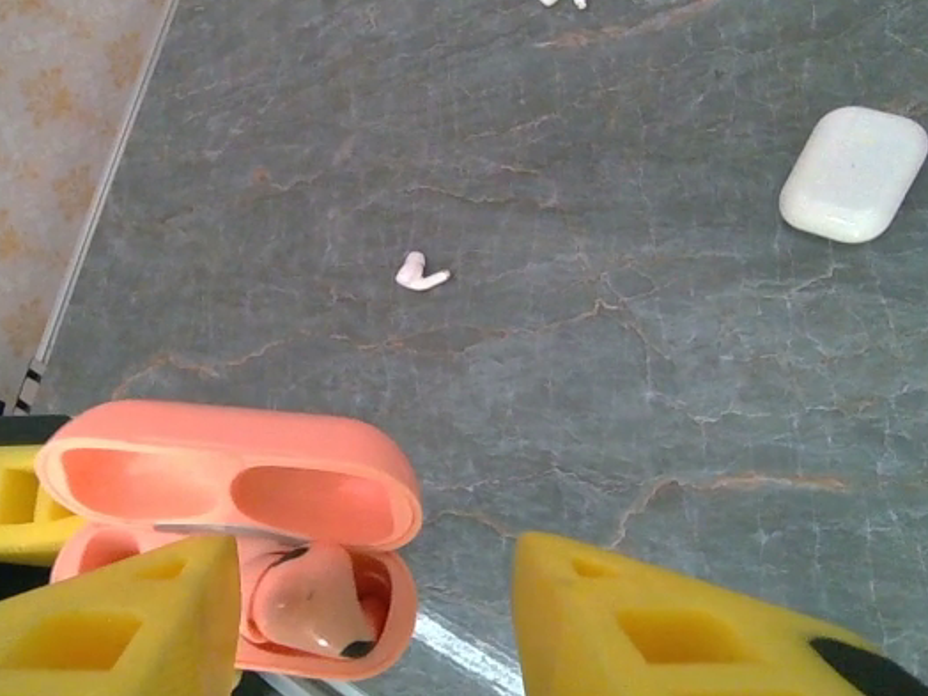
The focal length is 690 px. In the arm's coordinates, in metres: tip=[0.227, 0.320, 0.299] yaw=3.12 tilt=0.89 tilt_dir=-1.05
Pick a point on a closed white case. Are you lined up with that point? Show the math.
Closed white case: at (854, 172)
Spot straight below the gripper: (424, 557)
Gap right in the picture ≈ 0.084 m
Gap up in the picture ≈ 0.147 m
Picture right, in the arm's axes = (cos(yaw), sin(yaw)) = (cos(3.12), sin(3.12)) = (-1.000, 0.022)
Picture up, in the arm's axes = (-sin(yaw), cos(yaw)) = (-0.022, -1.000)
Move = gap right × picture right + gap up × picture up = 0.084 × (-1.000, 0.022) + 0.147 × (-0.022, -1.000) = (-0.087, -0.145) m
Target = tip + move = (0.227, 0.320) + (-0.087, -0.145) = (0.140, 0.175) m
Length of the move = √((-0.087)² + (-0.145)²) = 0.169 m
Lined up (within 0.02 m)? 0.169 ≥ 0.02, so no
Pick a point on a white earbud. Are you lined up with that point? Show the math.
White earbud: at (420, 271)
Spot straight below the gripper: (424, 557)
Gap right in the picture ≈ -0.138 m
Gap up in the picture ≈ 0.143 m
Picture right, in the arm's axes = (cos(yaw), sin(yaw)) = (cos(3.12), sin(3.12)) = (-1.000, 0.022)
Picture up, in the arm's axes = (-sin(yaw), cos(yaw)) = (-0.022, -1.000)
Move = gap right × picture right + gap up × picture up = -0.138 × (-1.000, 0.022) + 0.143 × (-0.022, -1.000) = (0.135, -0.146) m
Target = tip + move = (0.227, 0.320) + (0.135, -0.146) = (0.362, 0.174) m
Length of the move = √(0.135² + (-0.146)²) = 0.199 m
Lined up (within 0.02 m)? 0.199 ≥ 0.02, so no
